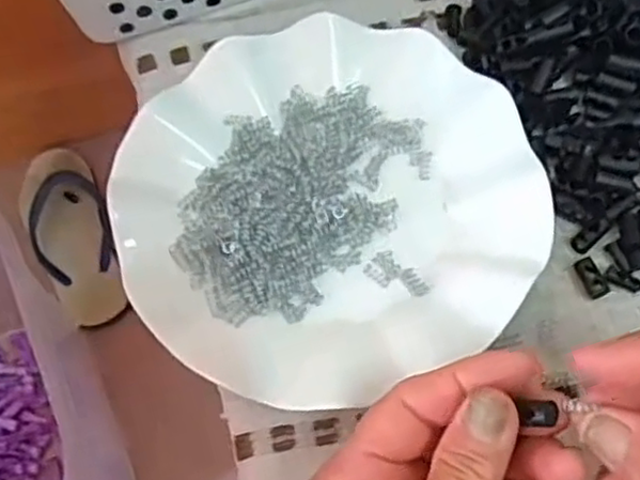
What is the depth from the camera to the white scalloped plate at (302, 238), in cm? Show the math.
Edges: (108, 213), (554, 213)
True size parallel to the image plane ≈ 20.0 cm
Apparent size = 554 - 108 = 446 px
Focal length ≈ 720 px
Depth = focal length × true size / apparent size = 720 × 20.0 / 446 = 32.3 cm
